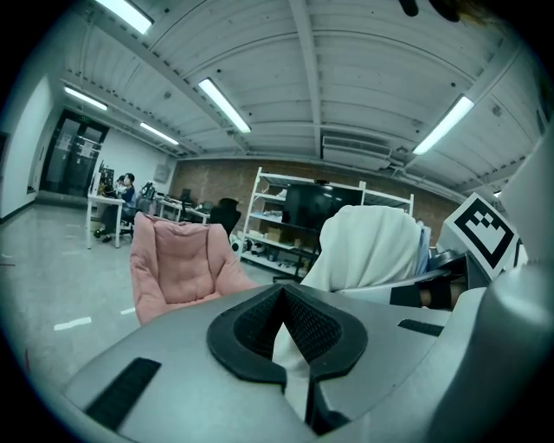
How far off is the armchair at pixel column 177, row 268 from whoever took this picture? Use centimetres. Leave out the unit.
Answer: 64.7
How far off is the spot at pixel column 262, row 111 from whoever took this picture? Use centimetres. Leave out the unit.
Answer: 195.1
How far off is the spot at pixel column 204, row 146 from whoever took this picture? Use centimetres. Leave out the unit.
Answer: 373.7
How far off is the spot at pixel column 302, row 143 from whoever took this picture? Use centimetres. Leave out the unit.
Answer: 271.3
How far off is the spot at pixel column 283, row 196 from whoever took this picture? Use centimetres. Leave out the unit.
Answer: 241.3
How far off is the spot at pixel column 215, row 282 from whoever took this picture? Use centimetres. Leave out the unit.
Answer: 78.2
